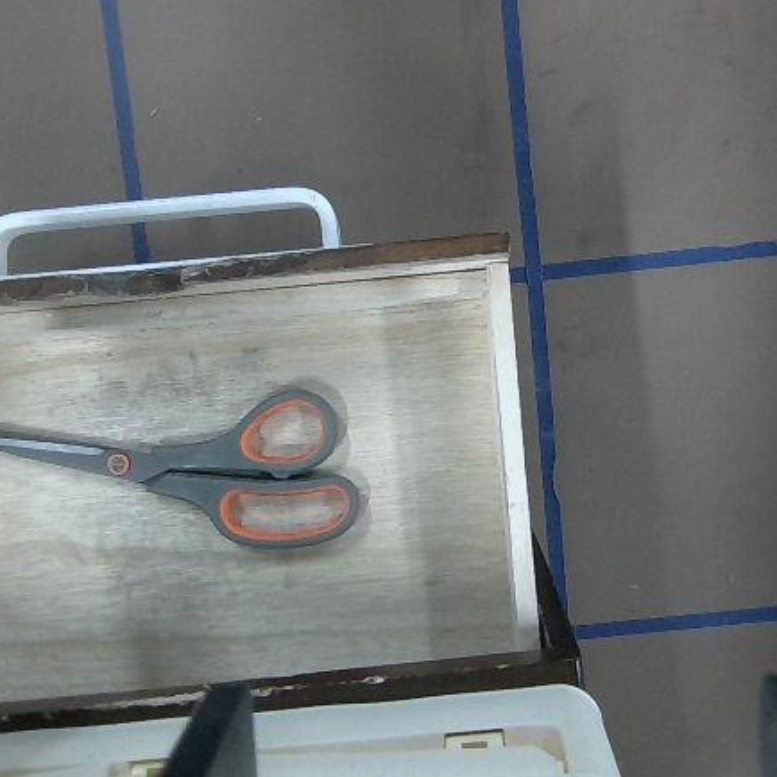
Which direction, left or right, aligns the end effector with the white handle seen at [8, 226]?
Easy: left.
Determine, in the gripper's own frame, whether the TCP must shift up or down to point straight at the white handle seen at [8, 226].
In gripper coordinates, pointing straight at the white handle seen at [8, 226] requires the gripper to move up.
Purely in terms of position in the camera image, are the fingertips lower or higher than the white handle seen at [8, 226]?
In the camera image, the fingertips appear lower than the white handle seen at [8, 226].
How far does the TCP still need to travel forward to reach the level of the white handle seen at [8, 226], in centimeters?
The white handle seen at [8, 226] is 24.2 centimeters ahead.
